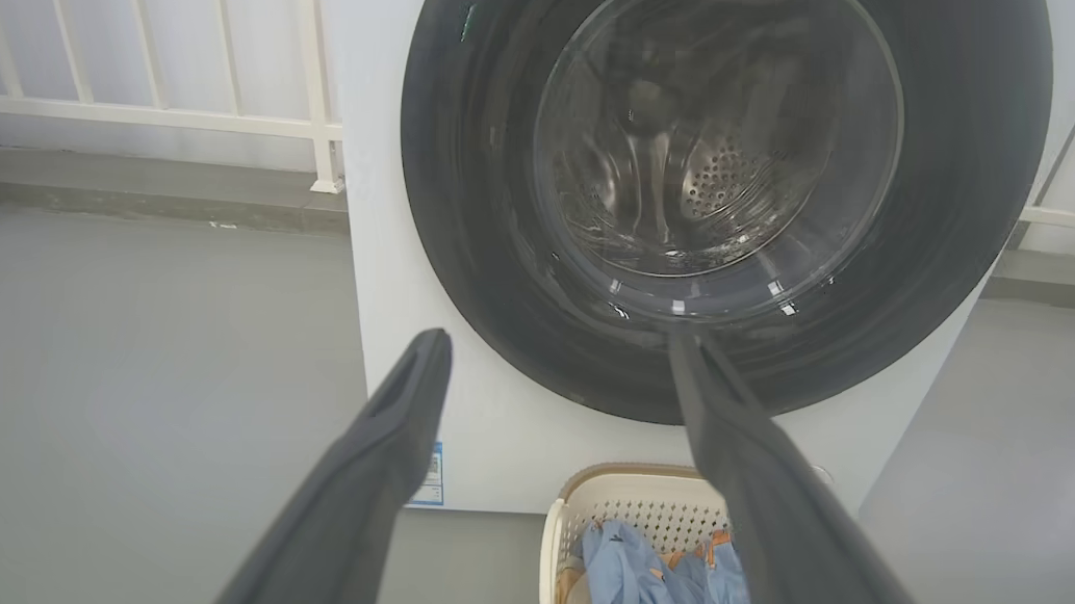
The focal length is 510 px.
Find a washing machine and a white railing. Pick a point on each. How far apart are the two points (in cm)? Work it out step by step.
Washing machine: at (712, 96), depth ≈ 42.6 cm
White railing: at (318, 130), depth ≈ 127.0 cm
Difference across the image ≈ 79.1 cm
Depth difference = 127.0 - 42.6 = 84.4 cm
Distance = √(difference across the image² + depth difference²) = √(79.1² + 84.4²) = 115.7 cm
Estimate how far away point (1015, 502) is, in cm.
74.2
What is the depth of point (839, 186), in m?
0.451
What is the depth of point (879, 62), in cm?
37.4
